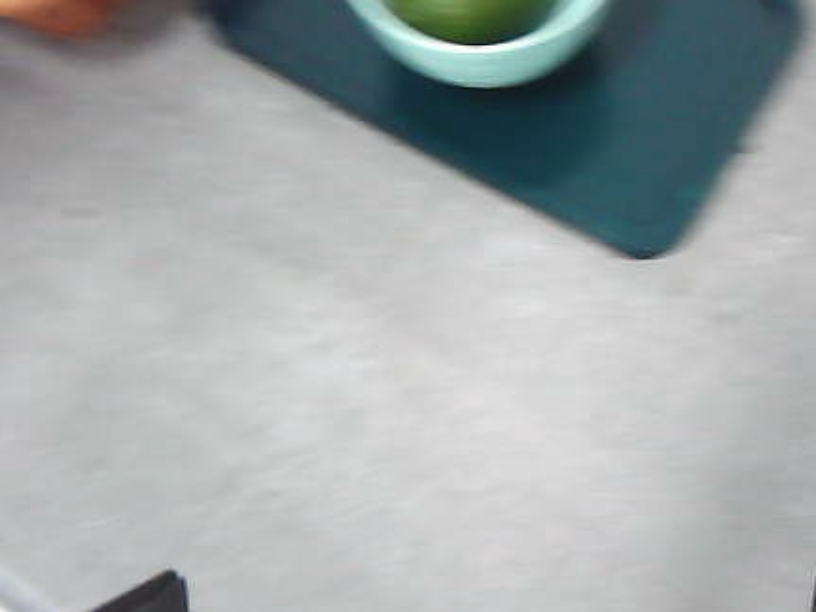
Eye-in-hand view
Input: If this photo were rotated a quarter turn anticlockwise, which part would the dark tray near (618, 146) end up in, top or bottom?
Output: top
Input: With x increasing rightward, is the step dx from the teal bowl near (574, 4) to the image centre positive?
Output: no
